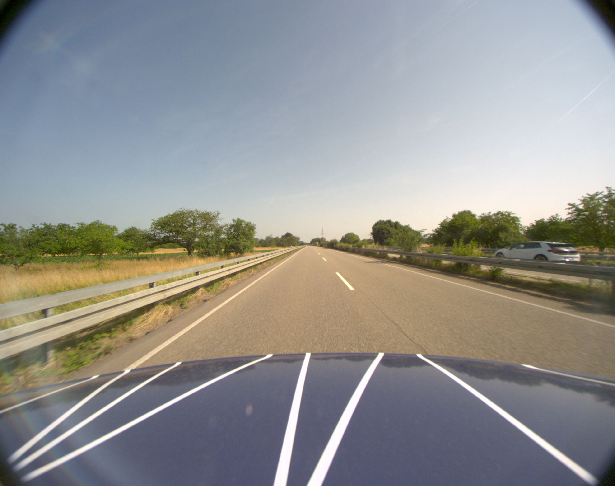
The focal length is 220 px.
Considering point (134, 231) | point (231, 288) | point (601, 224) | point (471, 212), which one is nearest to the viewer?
point (231, 288)

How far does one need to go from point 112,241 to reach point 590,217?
169ft

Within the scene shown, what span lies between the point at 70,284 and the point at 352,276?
1417 cm

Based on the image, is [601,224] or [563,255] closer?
[563,255]

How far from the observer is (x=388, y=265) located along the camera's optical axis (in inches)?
565

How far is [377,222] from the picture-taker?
3127 inches

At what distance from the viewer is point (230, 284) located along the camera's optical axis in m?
9.66

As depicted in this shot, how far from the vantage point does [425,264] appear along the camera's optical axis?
43.9 ft

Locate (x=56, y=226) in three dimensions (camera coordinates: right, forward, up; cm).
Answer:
(-5662, 4844, 428)

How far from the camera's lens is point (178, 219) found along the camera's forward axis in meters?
34.3

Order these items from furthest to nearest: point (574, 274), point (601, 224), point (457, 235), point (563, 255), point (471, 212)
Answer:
point (471, 212) → point (457, 235) → point (601, 224) → point (563, 255) → point (574, 274)

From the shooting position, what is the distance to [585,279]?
5320 mm

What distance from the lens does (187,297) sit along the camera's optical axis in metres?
6.72

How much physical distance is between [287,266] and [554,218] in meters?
64.6

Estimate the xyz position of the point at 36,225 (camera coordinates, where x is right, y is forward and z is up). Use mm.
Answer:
(-57662, 45780, 4165)

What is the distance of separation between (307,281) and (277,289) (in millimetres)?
1964

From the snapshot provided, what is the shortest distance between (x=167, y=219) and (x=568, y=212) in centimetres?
5376

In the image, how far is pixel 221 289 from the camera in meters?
8.46

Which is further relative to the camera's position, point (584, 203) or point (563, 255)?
point (584, 203)

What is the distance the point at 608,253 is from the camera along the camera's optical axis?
10550 mm

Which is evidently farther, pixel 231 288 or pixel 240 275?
pixel 240 275

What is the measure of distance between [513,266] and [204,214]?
3824cm

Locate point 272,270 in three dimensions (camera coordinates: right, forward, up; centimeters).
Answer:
(-233, 1408, -161)
